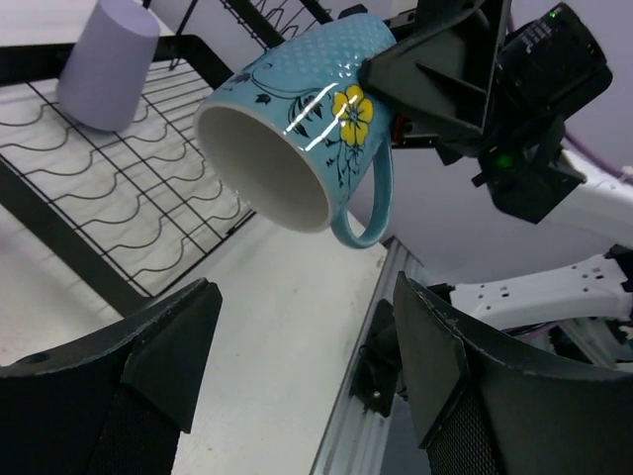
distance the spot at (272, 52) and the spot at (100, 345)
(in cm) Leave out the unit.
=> 14.3
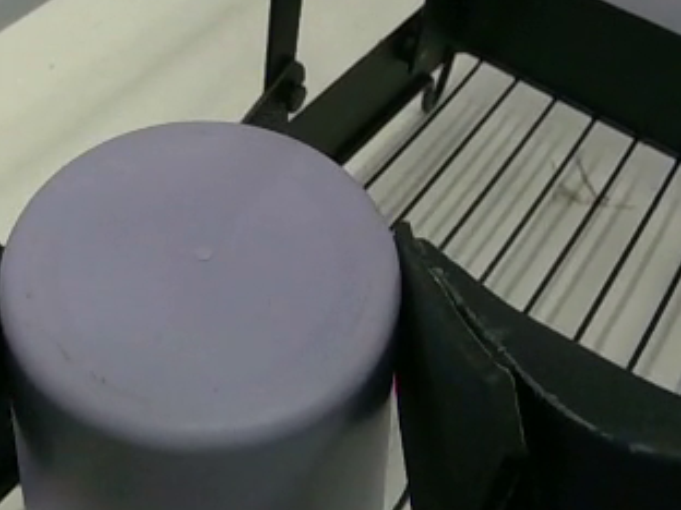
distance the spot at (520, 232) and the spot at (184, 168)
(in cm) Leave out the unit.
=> 21.6
